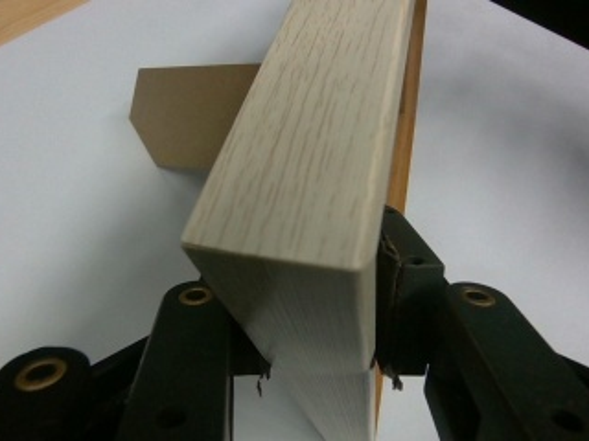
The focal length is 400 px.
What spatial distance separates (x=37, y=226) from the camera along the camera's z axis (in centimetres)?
22.5

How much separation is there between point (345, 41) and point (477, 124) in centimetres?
32.7

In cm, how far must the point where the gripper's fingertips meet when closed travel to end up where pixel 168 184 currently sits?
17.1

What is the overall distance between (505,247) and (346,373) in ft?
0.85

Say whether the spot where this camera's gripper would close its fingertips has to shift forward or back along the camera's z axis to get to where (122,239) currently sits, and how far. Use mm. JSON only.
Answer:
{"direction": "forward", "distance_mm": 119}

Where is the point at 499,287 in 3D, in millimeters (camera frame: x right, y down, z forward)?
(137, 45, 274)

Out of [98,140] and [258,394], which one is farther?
[98,140]

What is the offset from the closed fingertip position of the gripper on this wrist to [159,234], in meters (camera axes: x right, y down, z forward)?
(-0.087, 0.001, 0.126)

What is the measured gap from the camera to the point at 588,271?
11.68 inches

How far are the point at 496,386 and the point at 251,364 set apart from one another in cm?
4.4

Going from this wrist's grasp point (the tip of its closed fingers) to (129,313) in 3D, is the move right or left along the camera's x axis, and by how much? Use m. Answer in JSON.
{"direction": "left", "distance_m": 0.094}

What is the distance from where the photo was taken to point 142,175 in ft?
0.84

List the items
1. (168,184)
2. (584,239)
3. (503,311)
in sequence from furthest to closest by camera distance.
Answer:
(584,239), (168,184), (503,311)

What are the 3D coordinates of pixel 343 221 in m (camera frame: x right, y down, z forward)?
(0.006, 0.000, 0.048)

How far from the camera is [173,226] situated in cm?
24.4

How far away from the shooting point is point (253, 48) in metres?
0.34

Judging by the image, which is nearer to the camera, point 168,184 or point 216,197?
point 216,197

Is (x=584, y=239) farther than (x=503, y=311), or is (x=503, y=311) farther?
(x=584, y=239)

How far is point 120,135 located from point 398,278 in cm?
24.7

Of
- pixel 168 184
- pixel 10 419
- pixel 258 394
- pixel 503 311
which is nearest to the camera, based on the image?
pixel 10 419

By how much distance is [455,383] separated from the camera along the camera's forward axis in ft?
0.23

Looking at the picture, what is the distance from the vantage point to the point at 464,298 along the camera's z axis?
7.4 cm

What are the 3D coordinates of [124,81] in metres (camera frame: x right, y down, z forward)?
(-0.128, -0.104, 0.294)

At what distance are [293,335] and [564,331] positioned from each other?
0.27 meters

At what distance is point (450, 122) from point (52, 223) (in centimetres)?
31.2

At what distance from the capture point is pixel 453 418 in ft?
0.23

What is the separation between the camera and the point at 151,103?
8.74 inches
